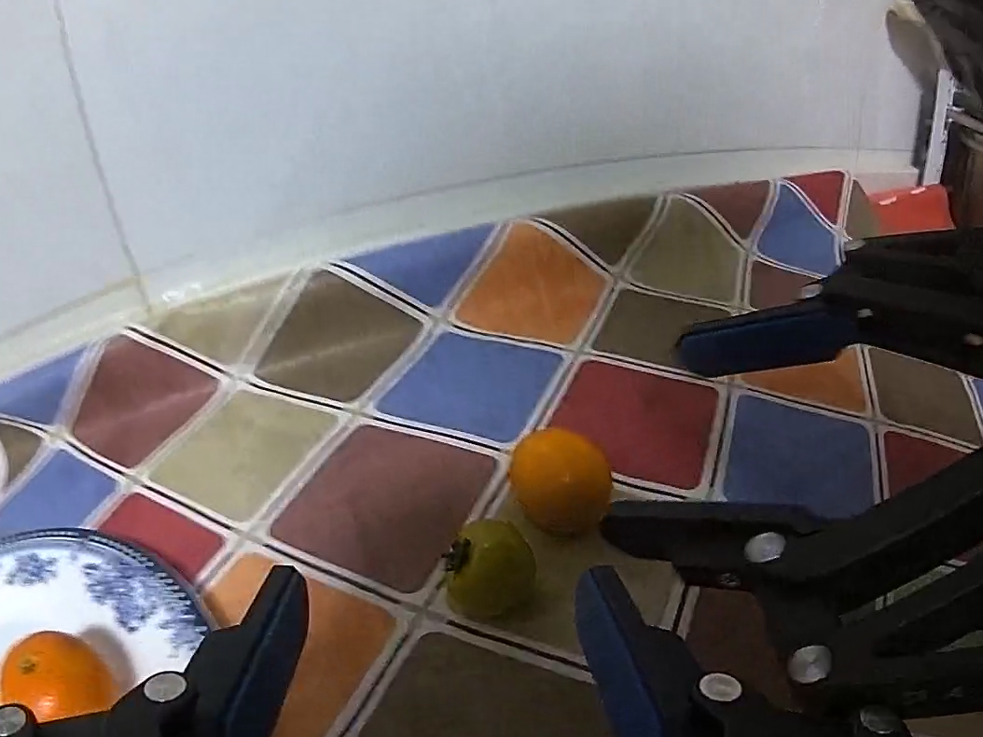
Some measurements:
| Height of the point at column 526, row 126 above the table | 9.0 cm |
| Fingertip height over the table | 4.6 cm |
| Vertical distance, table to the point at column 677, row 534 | 5.9 cm |
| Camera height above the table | 15.9 cm |
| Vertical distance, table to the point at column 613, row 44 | 13.8 cm |
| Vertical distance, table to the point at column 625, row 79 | 11.5 cm |
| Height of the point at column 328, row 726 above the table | 0.0 cm |
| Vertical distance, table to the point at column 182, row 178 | 10.3 cm |
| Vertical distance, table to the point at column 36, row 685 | 3.3 cm |
